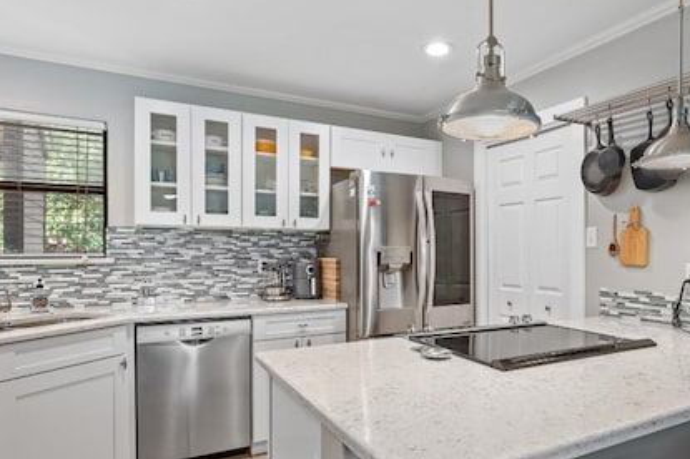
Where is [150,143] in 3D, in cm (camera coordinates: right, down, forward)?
(-115, -51, 315)

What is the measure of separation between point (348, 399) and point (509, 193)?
95.7 inches

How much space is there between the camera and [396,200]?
3.23 meters

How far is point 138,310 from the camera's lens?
3038 mm

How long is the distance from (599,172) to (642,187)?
9.8 inches

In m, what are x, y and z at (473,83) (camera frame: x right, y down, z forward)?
(0.88, -0.98, 3.21)

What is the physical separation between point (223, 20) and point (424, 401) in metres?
2.25

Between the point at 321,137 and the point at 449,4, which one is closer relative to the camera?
the point at 449,4

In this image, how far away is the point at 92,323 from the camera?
2.54m

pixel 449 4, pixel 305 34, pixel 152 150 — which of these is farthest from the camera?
pixel 152 150

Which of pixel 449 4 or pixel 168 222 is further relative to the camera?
pixel 168 222

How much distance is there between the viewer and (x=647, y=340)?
159cm

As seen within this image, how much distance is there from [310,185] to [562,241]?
5.91 feet

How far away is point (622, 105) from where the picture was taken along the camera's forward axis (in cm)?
219

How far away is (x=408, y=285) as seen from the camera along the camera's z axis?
3.23 m

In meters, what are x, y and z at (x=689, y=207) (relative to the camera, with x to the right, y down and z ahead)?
(1.56, -0.10, 1.98)

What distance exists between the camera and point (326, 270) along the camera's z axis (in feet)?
11.6

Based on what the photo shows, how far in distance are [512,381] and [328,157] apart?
261 centimetres

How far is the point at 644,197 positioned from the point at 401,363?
63.7 inches

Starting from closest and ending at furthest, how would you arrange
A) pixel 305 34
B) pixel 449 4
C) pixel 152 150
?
pixel 449 4
pixel 305 34
pixel 152 150

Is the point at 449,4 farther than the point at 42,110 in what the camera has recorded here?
No

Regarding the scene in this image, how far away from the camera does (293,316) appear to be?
10.2ft

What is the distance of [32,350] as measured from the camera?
7.62 ft
